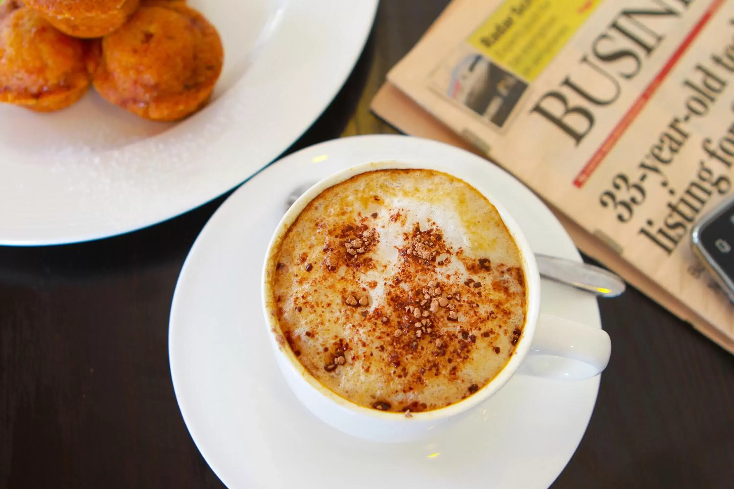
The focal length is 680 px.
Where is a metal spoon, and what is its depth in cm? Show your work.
Pixel: (553, 267)
Endpoints: (291, 194), (623, 287)
Apparent span = √((623 − 291)² + (287 − 194)²) = 345 px
Physical span ≈ 13.6 cm
Distance = focal length × physical span ÷ apparent span = 680 × 13.6 ÷ 345 = 26.8 cm
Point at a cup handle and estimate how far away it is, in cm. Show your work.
Pixel: (568, 348)
Endpoints: (531, 346), (611, 352)
Apparent span = √((611 − 531)² + (352 − 346)²) = 80 px
Physical span ≈ 2.6 cm
Distance = focal length × physical span ÷ apparent span = 680 × 2.6 ÷ 80 = 22.1 cm
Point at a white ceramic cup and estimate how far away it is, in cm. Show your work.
Pixel: (435, 419)
Endpoints: (271, 337), (608, 343)
Apparent span = √((608 − 271)² + (343 − 337)²) = 337 px
Physical span ≈ 10.8 cm
Distance = focal length × physical span ÷ apparent span = 680 × 10.8 ÷ 337 = 21.8 cm
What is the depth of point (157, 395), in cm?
28.3
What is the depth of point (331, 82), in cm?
31.7
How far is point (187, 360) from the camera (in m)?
0.245
